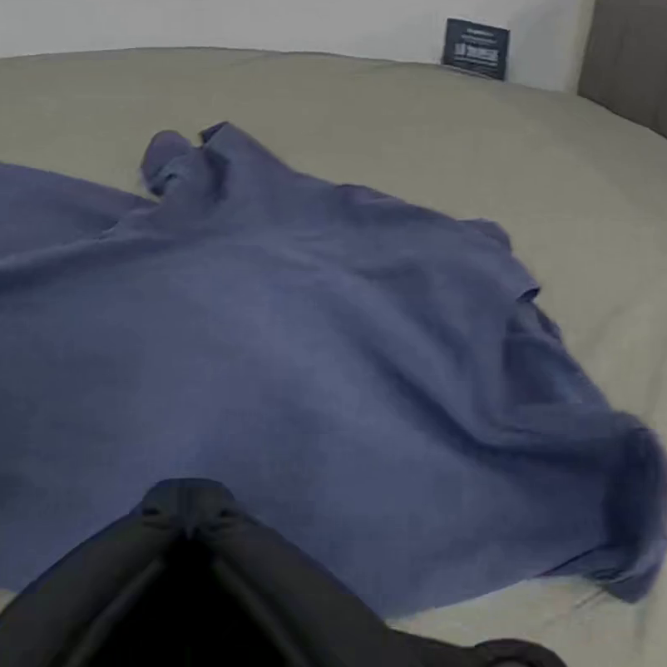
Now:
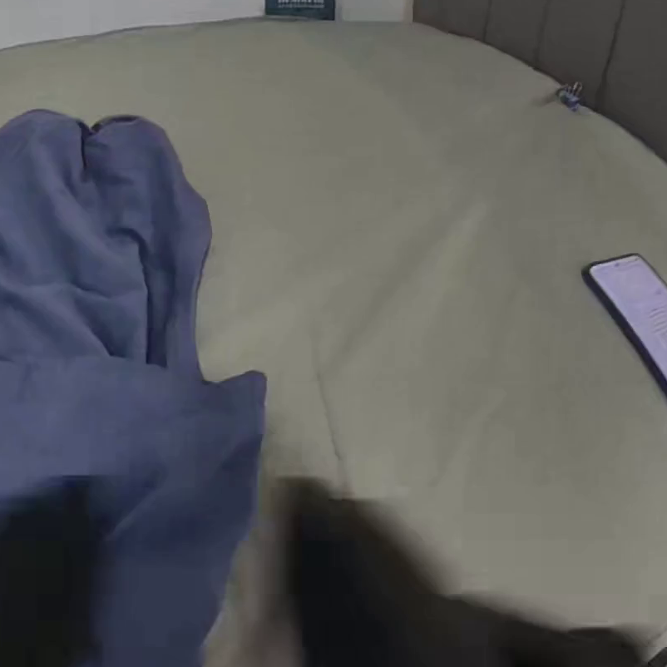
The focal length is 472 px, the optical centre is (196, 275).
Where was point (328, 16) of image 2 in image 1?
[500, 75]
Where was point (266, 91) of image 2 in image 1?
[496, 148]
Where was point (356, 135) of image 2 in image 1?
[591, 209]
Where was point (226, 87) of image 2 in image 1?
[456, 136]
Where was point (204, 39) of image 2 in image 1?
[401, 80]
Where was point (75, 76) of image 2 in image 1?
[291, 92]
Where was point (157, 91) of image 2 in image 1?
[392, 126]
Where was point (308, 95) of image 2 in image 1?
[533, 160]
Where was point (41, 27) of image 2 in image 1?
[221, 35]
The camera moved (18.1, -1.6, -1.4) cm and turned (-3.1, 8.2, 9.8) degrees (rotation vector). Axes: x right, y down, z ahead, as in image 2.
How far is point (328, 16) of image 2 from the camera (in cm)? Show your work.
Same point in image 1: (500, 75)
Lens distortion: too large to triangulate
Estimated depth ≈ 103.1 cm
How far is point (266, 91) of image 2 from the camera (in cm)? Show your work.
Same point in image 1: (496, 148)
Lens distortion: too large to triangulate
Estimated depth ≈ 55.7 cm
